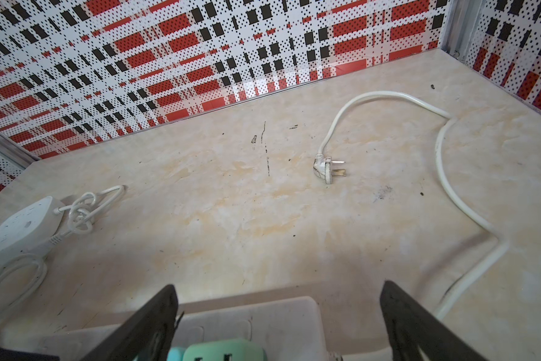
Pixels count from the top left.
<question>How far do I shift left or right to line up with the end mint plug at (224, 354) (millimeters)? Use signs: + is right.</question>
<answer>-31</answer>
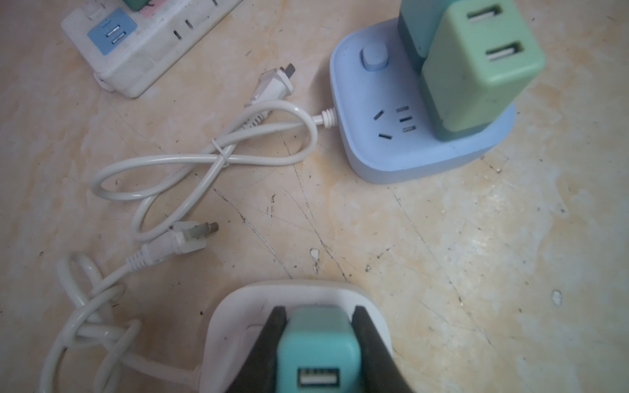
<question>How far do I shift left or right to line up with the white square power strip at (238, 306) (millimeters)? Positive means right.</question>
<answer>-43</answer>
